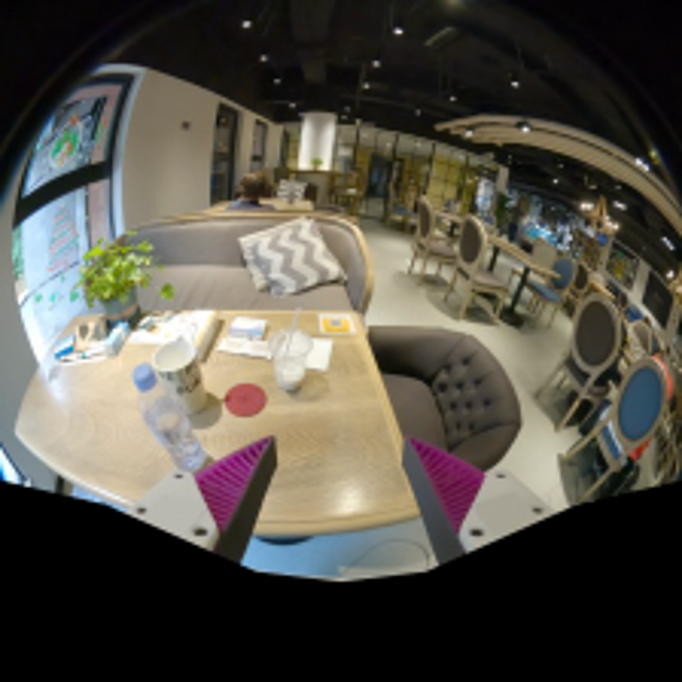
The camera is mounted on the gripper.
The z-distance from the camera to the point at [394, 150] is 478.3 cm.
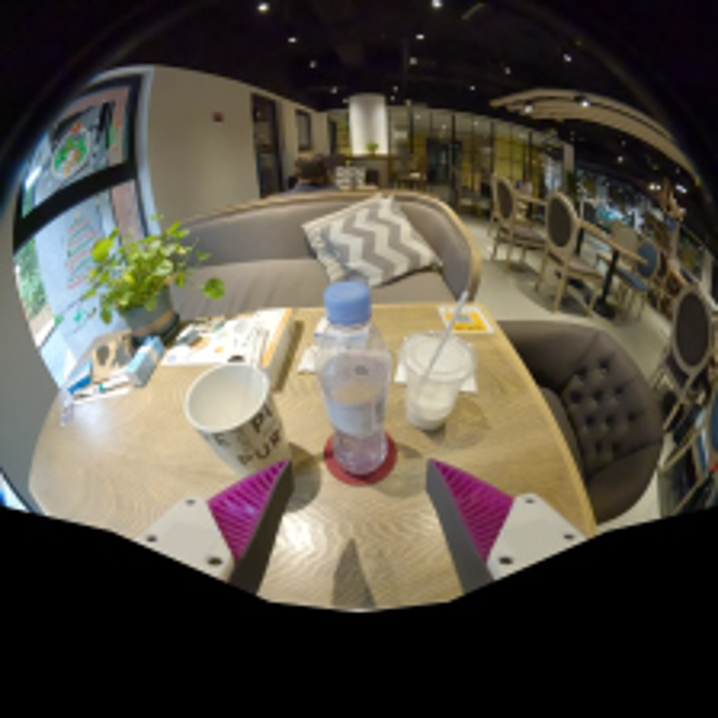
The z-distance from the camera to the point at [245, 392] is 27.7 cm.
